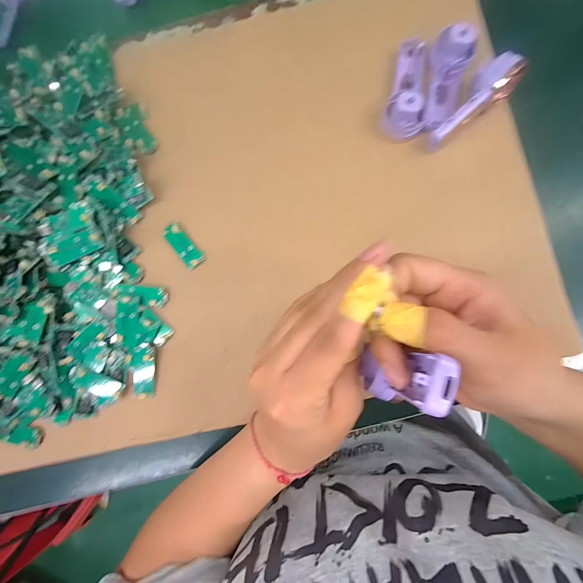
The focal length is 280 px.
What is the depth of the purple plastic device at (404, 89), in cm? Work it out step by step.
Endpoints: (409, 40), (401, 140)
Real span ≈ 9.4 cm
Span in the image = √((409 - 401)² + (140 - 40)²) = 100 px
Depth = focal length × real span / span in the image = 280 × 9.4 / 100 = 26.3 cm
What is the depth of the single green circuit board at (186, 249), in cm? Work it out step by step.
Endpoints: (167, 225), (199, 265)
Real span ≈ 5.0 cm
Span in the image = √((199 - 167)² + (265 - 225)²) = 51 px
Depth = focal length × real span / span in the image = 280 × 5.0 / 51 = 27.5 cm
